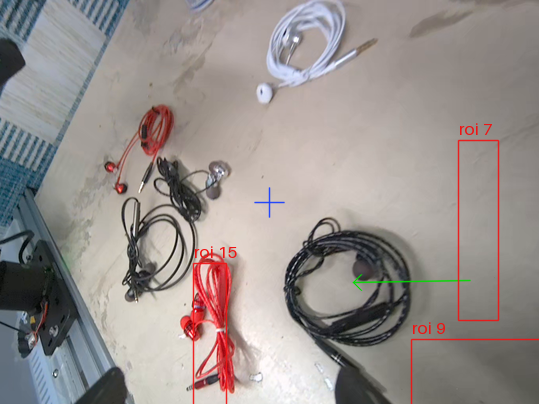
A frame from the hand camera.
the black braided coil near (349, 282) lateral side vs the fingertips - right
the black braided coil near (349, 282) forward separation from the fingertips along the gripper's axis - 8.3 cm
